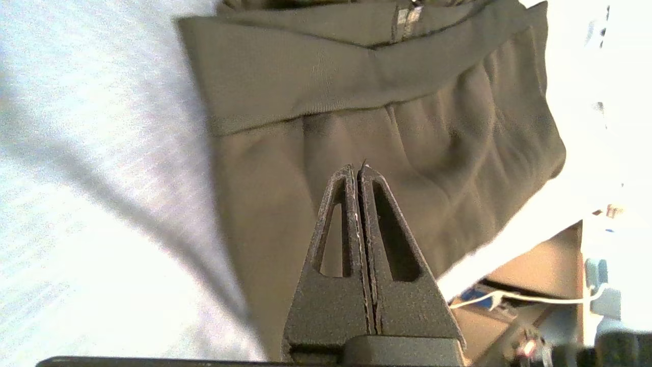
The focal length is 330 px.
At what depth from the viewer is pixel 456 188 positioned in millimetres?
298

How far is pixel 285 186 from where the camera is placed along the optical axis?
0.704 feet

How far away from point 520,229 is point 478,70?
395mm

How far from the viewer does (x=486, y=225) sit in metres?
0.367

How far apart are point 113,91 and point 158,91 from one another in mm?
23

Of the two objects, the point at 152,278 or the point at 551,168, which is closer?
the point at 152,278

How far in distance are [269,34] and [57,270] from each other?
6.79 inches

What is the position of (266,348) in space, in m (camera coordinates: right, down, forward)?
(-0.043, 0.122, 0.251)

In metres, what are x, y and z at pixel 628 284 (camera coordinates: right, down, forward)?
(1.054, 0.339, 1.142)

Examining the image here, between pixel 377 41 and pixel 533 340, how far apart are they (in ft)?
1.824

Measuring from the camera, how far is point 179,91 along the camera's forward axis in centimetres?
20.3

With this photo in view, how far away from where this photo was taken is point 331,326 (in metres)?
0.072

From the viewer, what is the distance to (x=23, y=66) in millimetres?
159

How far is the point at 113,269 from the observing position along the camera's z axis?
0.597 ft

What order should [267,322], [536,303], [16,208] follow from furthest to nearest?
[536,303], [267,322], [16,208]

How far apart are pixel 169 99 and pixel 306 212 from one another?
110 millimetres

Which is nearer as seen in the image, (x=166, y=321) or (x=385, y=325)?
(x=385, y=325)

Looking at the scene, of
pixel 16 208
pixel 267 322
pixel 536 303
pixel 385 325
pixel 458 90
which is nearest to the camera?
pixel 385 325

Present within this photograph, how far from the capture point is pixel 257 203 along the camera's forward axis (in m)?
0.204

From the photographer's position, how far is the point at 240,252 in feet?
0.682

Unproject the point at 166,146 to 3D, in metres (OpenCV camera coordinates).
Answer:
(-0.094, -0.024, 0.200)

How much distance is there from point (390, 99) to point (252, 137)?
13.9cm

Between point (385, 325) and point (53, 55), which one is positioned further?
point (53, 55)
